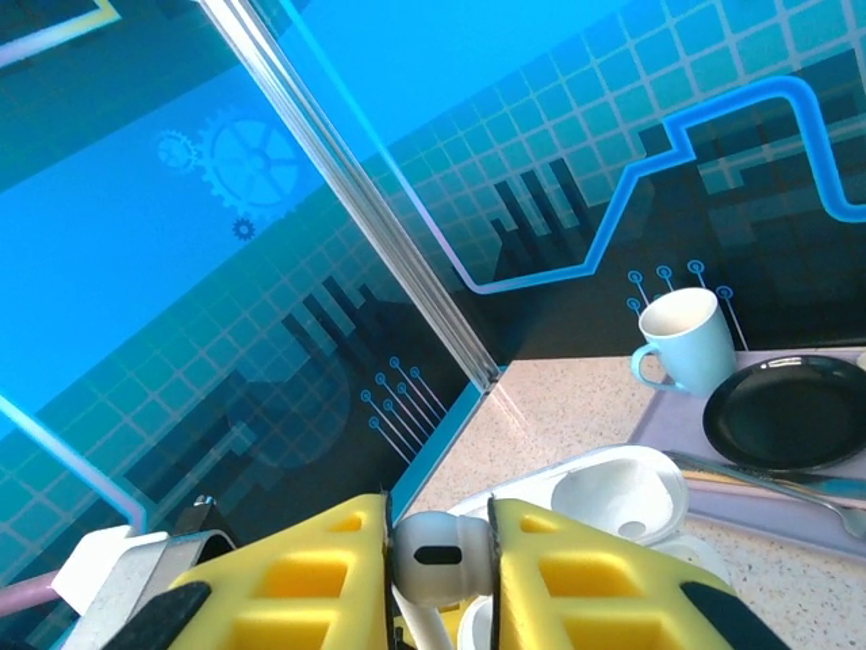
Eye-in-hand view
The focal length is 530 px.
On screen, relative to the open case lid, is the mug up or down?
Up
Which horizontal direction must the mug itself travel to be centred in the picture?
Left
With the open case lid as the destination, does the mug travel closer to the camera or farther from the camera?
Closer
Holding the camera still, in which sideways direction must the open case lid be moved to be centred in the image?
Left
